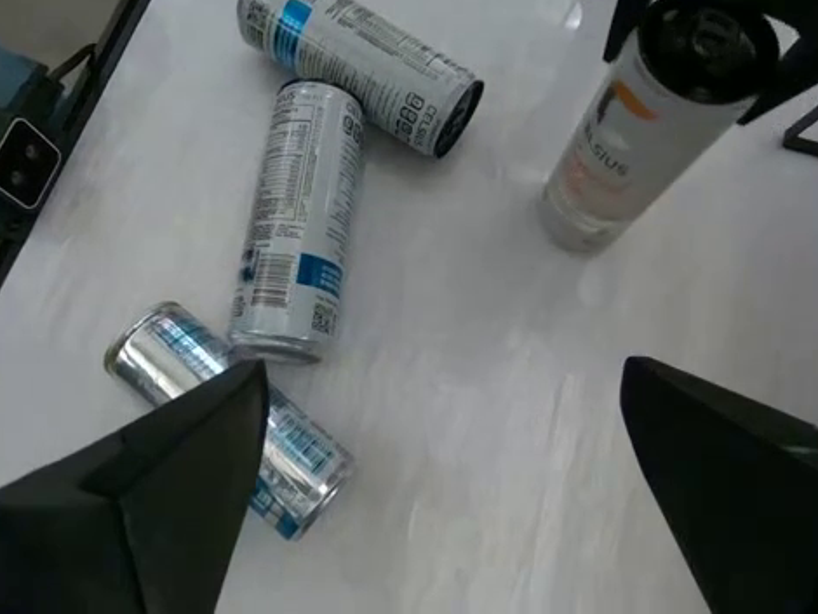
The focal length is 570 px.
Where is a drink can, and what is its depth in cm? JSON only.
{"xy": [691, 72], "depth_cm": 22.5}
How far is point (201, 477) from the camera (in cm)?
7.6
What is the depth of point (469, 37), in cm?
40.3
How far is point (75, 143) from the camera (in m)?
0.374
